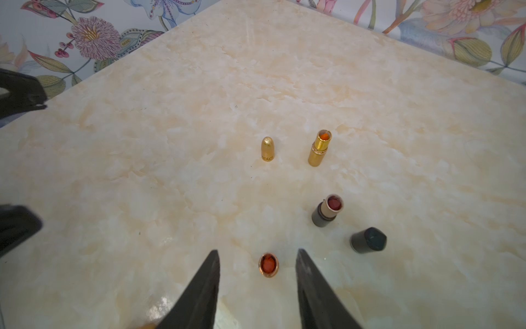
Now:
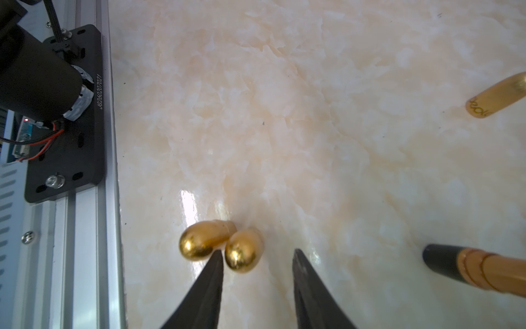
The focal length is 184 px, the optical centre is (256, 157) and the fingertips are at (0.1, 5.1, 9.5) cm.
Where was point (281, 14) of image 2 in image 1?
[137, 144]
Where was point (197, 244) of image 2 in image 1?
out of view
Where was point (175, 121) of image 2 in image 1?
[64, 270]
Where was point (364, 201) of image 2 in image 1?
[220, 252]
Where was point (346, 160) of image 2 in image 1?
[202, 230]
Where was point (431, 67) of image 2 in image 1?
[238, 140]
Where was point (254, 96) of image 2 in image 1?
[129, 215]
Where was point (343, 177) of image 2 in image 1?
[203, 243]
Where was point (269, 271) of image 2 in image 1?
out of view
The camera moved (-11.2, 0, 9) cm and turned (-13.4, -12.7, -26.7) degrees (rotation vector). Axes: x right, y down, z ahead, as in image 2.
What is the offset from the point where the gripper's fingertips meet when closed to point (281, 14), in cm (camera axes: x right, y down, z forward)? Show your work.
In image 1: (137, 144)
Lens distortion: small
Corrected for the turn = (137, 144) rotated by (13.4, 12.7, 26.7) degrees = (208, 62)
Disparity in x = 208 - 281 = -73 px
Pixels from centre = 208 - 256 = -48 px
Depth = (focal length * move right - pixels from centre * move ahead) / disparity = (184 * (-11.2) - (-48) * 9) / (-73) = (-2060.8 - (-432)) / (-73) = -1628.8 / (-73) = 22.3 cm
Right of the camera: about 3.0 cm
Down from the camera: about -16.1 cm
Offset = (right, down, depth) - fingertips = (3.0, -16.1, 22.3) - (0.1, 5.1, 9.5) = (2.9, -21.2, 12.8) cm
Between the fingers? no
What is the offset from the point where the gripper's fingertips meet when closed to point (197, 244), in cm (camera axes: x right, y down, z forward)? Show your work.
In image 1: out of view, so can't triangulate
Depth by eye: about 8.5 cm
Right of the camera: about -2.8 cm
Down from the camera: about 3.7 cm
Offset = (right, down, depth) - fingertips = (-2.8, 3.7, 8.5) - (0.1, 5.1, 9.5) = (-2.9, -1.4, -1.0) cm
Between the fingers? maybe
